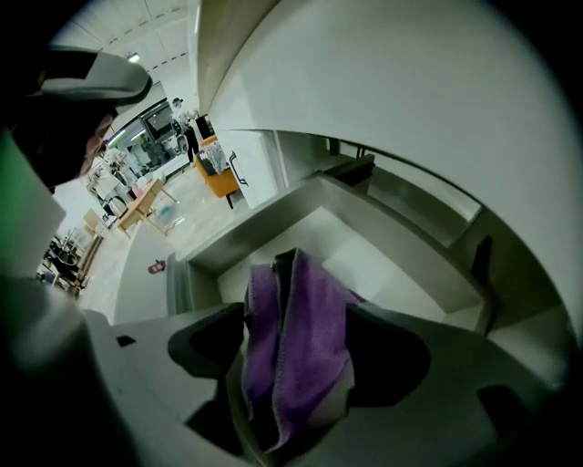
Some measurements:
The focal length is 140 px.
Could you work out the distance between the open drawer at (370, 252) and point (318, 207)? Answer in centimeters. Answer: I get 10 cm.
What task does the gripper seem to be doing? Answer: Putting a cloth into a drawer or taking it out.
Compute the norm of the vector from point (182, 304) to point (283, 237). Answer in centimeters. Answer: 15 cm
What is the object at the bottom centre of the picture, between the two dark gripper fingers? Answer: It is a folded purple cloth, possibly a towel.
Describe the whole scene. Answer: A gripper holds a purple cloth over an open, pale drawer, seen through a wide-angle lens. The drawer looks otherwise empty, and the furniture around it is light-coloured. In the background on the left is a bright room with a wooden table, an orange piece of furniture and various cluttered items.
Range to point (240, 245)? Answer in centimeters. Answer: I'd estimate 17 cm.
